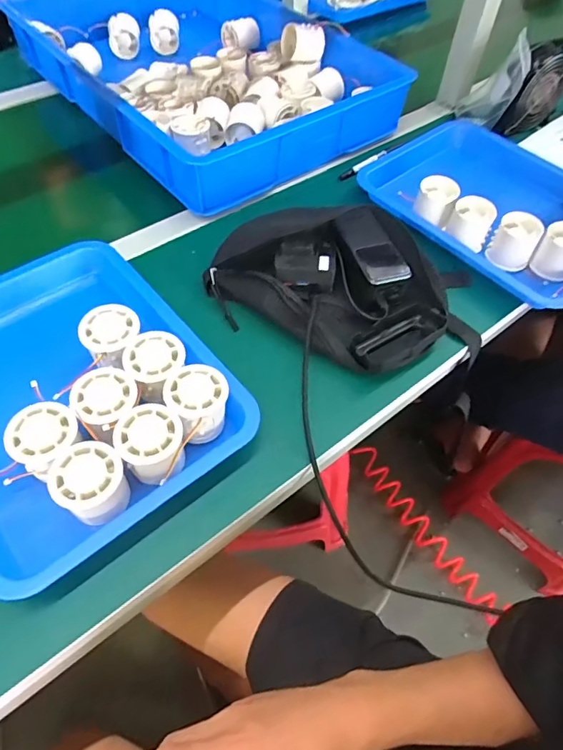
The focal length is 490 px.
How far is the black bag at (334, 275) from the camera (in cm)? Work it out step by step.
Edges: (207, 294), (444, 282)
Real size ≈ 27.8 cm
Size in pixels = √((444 - 207)² + (294 - 282)²) = 237 px
Distance = focal length · real size / size in pixels = 490 · 27.8 / 237 = 57.5 cm
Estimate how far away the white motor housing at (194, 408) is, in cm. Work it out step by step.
Edges: (195, 364), (195, 444)
Real size ≈ 7.7 cm
Size in pixels = 444 - 364 = 80 px
Distance = focal length · real size / size in pixels = 490 · 7.7 / 80 = 47.2 cm
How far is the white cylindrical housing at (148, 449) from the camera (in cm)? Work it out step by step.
Edges: (150, 403), (150, 485)
Real size ≈ 7.5 cm
Size in pixels = 485 - 403 = 82 px
Distance = focal length · real size / size in pixels = 490 · 7.5 / 82 = 44.8 cm
